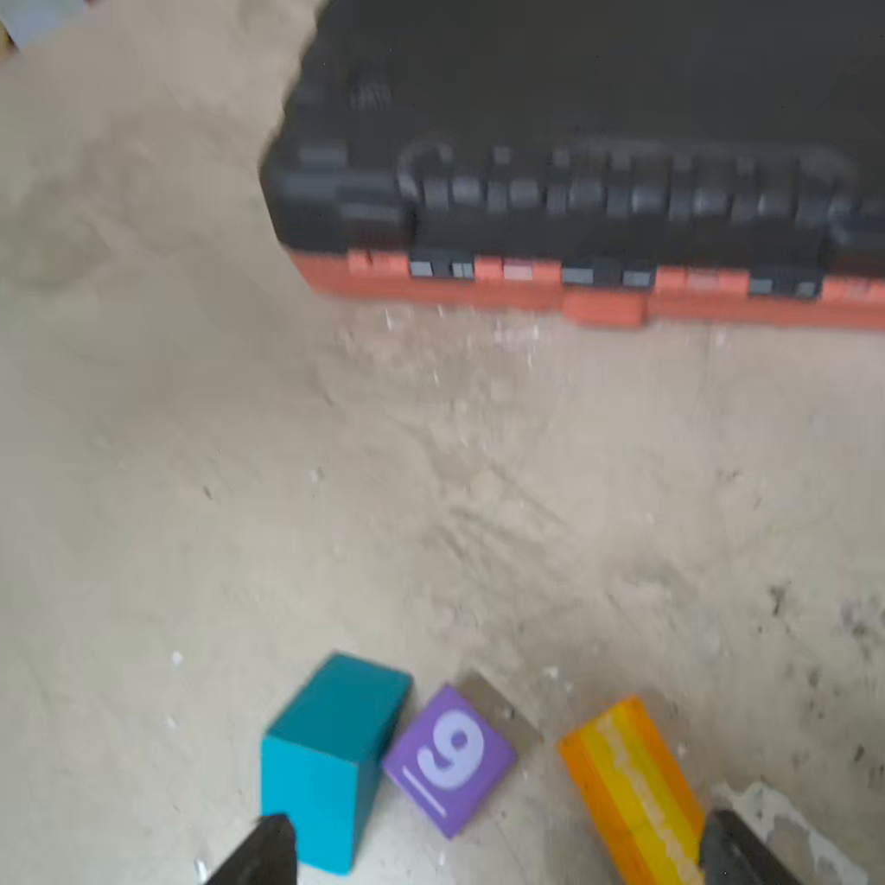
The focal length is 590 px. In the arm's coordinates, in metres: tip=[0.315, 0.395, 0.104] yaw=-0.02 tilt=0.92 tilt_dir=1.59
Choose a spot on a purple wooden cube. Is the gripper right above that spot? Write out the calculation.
Purple wooden cube: pixel (448, 761)
Where the gripper would land: (507, 833)
Offset right in the image ≈ -0.016 m
Offset up in the image ≈ 0.019 m
Image right, in the arm's axes = (cos(yaw), sin(yaw)) = (cos(-0.02), sin(-0.02)) = (1.000, -0.020)
Image up, in the arm's axes = (-sin(yaw), cos(yaw)) = (0.020, 1.000)
Move = offset right × image right + offset up × image up = -0.016 × (1.000, -0.020) + 0.019 × (0.020, 1.000) = (-0.016, 0.019) m
New position = tip + move = (0.315, 0.395) + (-0.016, 0.019) = (0.299, 0.414) m
Distance to move = √((-0.016)² + 0.019²) = 0.025 m
Lined up (within 0.02 m)? 0.025 ≥ 0.02, so no
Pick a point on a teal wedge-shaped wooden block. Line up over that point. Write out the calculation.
Teal wedge-shaped wooden block: pixel (327, 740)
Where the gripper would land: (507, 833)
Offset right in the image ≈ -0.050 m
Offset up in the image ≈ 0.023 m
Image right, in the arm's axes = (cos(yaw), sin(yaw)) = (cos(-0.02), sin(-0.02)) = (1.000, -0.020)
Image up, in the arm's axes = (-sin(yaw), cos(yaw)) = (0.020, 1.000)
Move = offset right × image right + offset up × image up = -0.050 × (1.000, -0.020) + 0.023 × (0.020, 1.000) = (-0.050, 0.024) m
New position = tip + move = (0.315, 0.395) + (-0.050, 0.024) = (0.265, 0.419) m
Distance to move = √((-0.050)² + 0.024²) = 0.055 m
Lined up already (within 0.02 m)? 0.055 ≥ 0.02, so no
